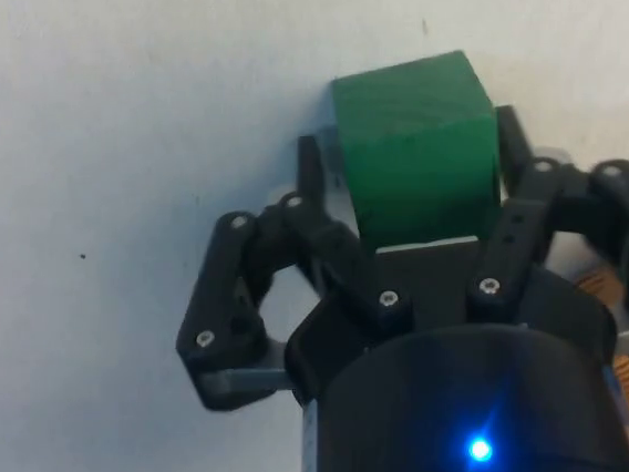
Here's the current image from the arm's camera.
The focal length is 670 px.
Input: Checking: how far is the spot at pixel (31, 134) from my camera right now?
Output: 25.7 cm
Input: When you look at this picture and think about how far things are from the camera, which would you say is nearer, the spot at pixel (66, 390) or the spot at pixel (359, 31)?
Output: the spot at pixel (359, 31)
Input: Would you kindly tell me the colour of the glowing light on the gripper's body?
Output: Blue
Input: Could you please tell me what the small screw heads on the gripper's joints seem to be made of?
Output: Metal
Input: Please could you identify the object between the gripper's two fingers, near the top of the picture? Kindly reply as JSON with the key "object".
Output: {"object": "green block"}
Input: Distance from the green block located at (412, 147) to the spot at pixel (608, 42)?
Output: 9.5 cm
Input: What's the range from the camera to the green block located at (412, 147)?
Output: 20.9 cm
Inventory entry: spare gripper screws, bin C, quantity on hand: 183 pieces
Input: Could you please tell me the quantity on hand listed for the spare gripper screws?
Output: 183 pieces
